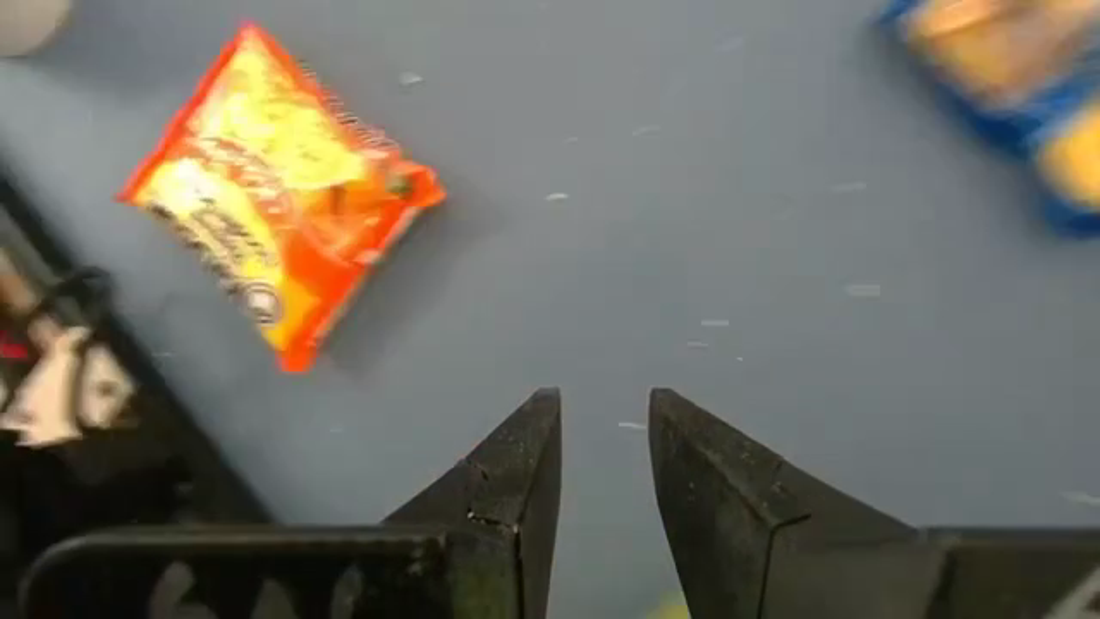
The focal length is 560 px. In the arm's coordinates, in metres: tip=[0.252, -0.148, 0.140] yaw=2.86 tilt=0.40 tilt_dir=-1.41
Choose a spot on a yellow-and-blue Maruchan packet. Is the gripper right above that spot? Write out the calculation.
Yellow-and-blue Maruchan packet: pixel (1002, 50)
Spot straight below the gripper: (636, 361)
Gap right in the image ~ 0.133 m
Gap up in the image ~ 0.115 m
Image right, in the arm's axes = (cos(yaw), sin(yaw)) = (cos(2.86), sin(2.86)) = (-0.961, 0.278)
Image up, in the arm's axes = (-sin(yaw), cos(yaw)) = (-0.278, -0.961)
Move = gap right * image right + gap up * image up = 0.133 * (-0.961, 0.278) + 0.115 * (-0.278, -0.961) = (-0.160, -0.074) m
Goal = tip + move = (0.252, -0.148) + (-0.160, -0.074) = (0.092, -0.222) m
Distance to move = sqrt((-0.160)**2 + (-0.074)**2) = 0.176 m
Lined up (within 0.02 m)? 0.176 >= 0.02, so no
